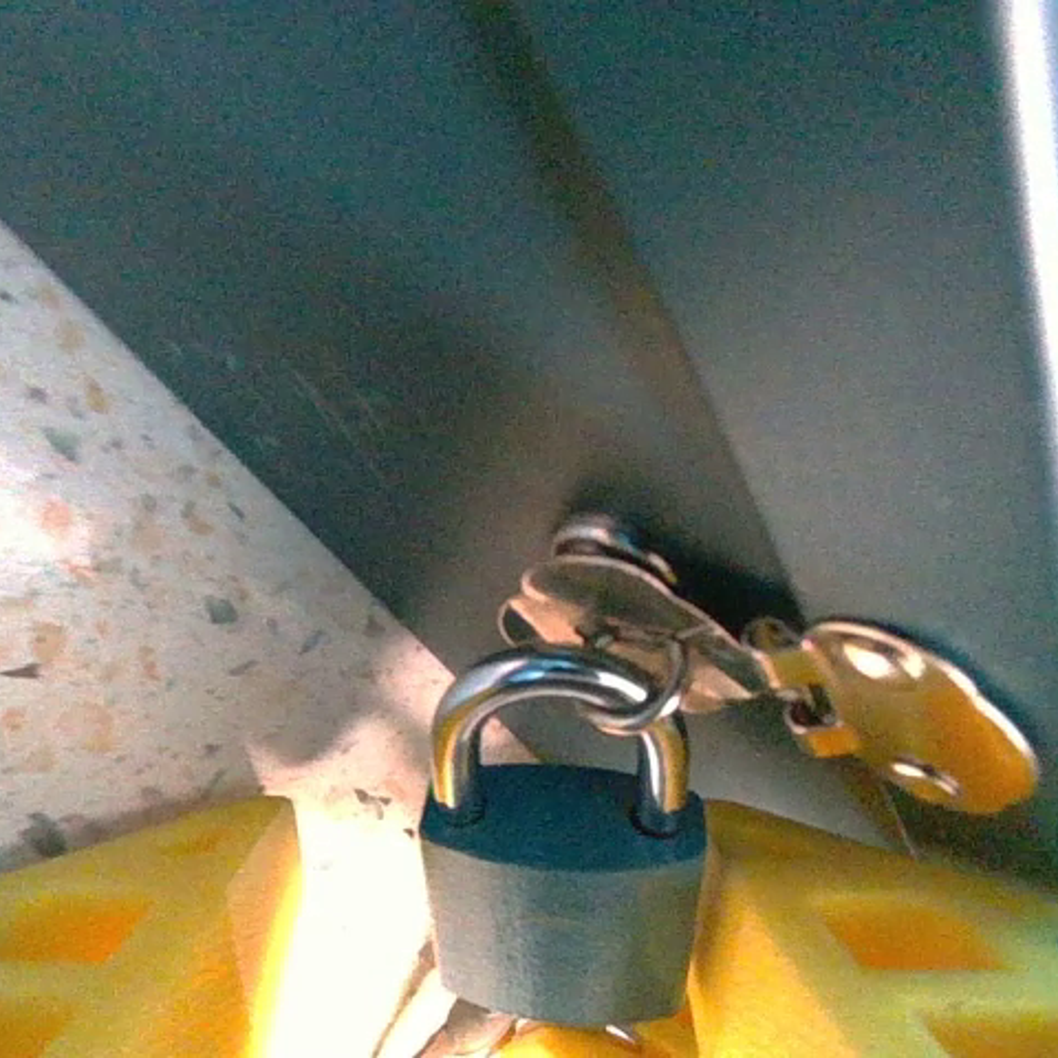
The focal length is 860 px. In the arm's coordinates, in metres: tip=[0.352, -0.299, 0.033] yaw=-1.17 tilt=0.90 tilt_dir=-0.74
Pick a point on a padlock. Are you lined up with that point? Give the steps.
Padlock: at (560, 849)
Where the gripper would land if lowered straight down: (359, 785)
Error right in the image ≈ -0.007 m, after correcting for the viewing angle (in raw pixels, the point is right of the landing spot)
Error up in the image ≈ 0.009 m, after correcting for the viewing angle (in raw pixels, the point is below the landing spot)
Image right, in the arm's axes = (cos(yaw), sin(yaw)) = (cos(-1.17), sin(-1.17)) = (0.390, -0.921)
Image up, in the arm's axes = (-sin(yaw), cos(yaw)) = (0.921, 0.390)
Move = error right * image right + error up * image up = -0.007 * (0.390, -0.921) + 0.009 * (0.921, 0.390) = (0.006, 0.010) m
Target = tip + move = (0.352, -0.299) + (0.006, 0.010) = (0.358, -0.289) m
Length of the move = sqrt(0.006^2 + 0.010^2) = 0.012 m
Lined up (within 0.02 m)? 0.012 < 0.02, so yes
